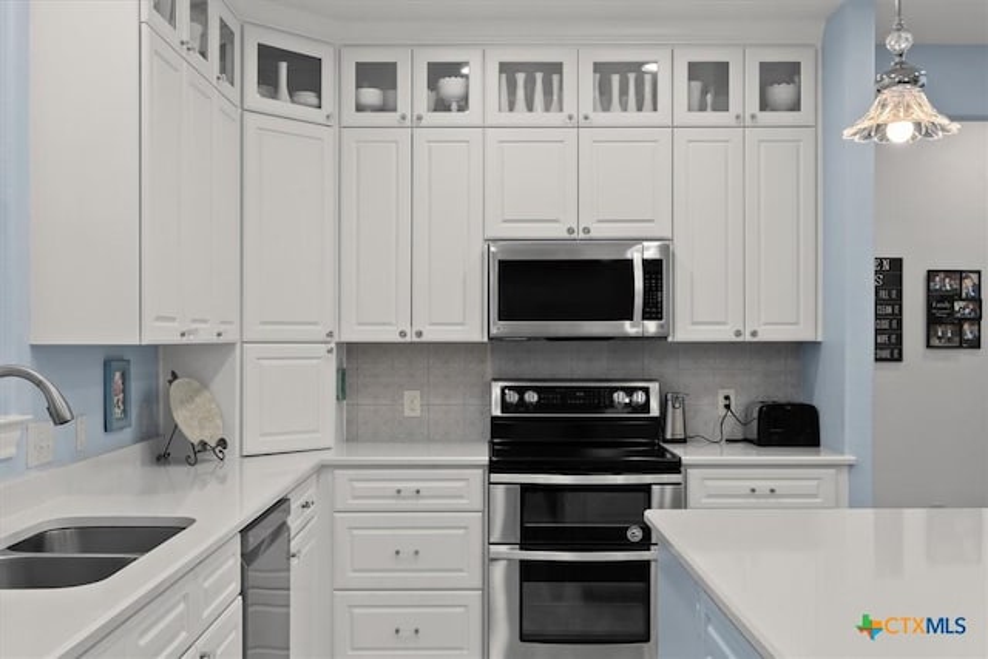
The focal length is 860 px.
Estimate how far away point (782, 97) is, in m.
3.695
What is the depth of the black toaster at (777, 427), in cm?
369.1
